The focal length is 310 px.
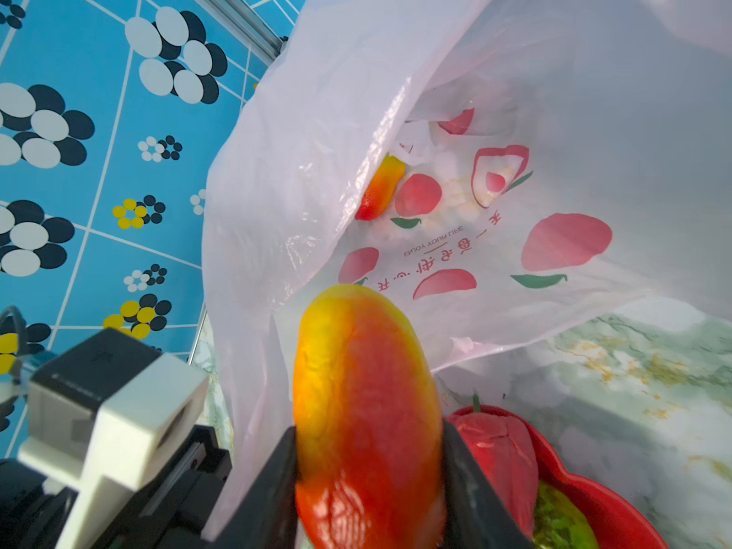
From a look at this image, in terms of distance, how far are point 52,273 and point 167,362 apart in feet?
1.62

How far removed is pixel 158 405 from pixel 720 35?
430 mm

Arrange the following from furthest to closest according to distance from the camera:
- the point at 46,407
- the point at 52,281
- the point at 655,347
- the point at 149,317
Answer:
the point at 149,317 > the point at 52,281 > the point at 655,347 > the point at 46,407

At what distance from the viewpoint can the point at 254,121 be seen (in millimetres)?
204

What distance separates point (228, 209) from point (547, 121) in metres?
0.30

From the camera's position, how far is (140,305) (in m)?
0.54

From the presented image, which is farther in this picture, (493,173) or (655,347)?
(493,173)

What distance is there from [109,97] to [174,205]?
6.53 inches

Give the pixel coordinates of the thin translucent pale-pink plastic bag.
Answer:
[613,142]

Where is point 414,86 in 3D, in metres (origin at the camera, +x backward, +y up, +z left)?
(-0.117, 0.068, -0.019)

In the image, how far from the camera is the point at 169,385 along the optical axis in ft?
0.37

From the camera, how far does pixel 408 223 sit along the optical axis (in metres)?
0.36

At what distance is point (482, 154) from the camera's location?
12.66 inches

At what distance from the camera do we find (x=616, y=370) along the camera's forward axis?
243 mm

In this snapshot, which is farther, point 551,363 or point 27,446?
point 551,363

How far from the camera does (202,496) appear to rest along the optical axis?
0.15 m

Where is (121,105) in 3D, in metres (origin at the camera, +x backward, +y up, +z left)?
(-0.450, 0.237, 0.366)

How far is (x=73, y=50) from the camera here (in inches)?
15.62
